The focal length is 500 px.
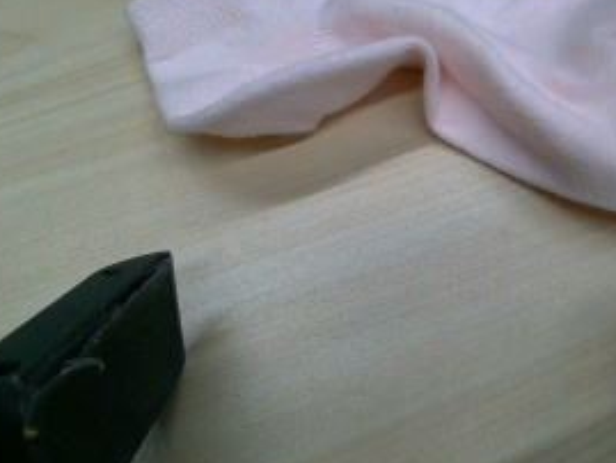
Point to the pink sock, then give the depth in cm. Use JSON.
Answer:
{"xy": [532, 99], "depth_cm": 9.9}

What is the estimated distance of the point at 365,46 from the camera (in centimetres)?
10.8

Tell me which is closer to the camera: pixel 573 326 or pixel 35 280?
pixel 573 326

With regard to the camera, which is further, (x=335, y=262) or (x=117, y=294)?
(x=335, y=262)

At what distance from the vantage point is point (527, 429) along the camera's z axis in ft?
0.28

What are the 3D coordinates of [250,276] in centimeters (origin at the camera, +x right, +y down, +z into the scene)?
(-1.2, 0.9, 10.7)

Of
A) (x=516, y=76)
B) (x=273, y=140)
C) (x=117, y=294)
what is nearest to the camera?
(x=117, y=294)

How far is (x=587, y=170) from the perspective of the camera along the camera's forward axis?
95mm

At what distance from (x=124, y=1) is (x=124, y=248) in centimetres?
8.2

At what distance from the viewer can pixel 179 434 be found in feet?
0.31

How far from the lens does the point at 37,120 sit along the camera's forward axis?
13.6 cm

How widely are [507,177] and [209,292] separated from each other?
0.07 meters

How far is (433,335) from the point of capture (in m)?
0.10

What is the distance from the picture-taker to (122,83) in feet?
0.45

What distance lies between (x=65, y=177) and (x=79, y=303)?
64mm

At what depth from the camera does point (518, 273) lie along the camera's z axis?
99 millimetres

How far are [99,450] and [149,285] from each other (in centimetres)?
2.3

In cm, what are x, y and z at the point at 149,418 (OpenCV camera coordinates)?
(-2.4, 2.9, 7.9)
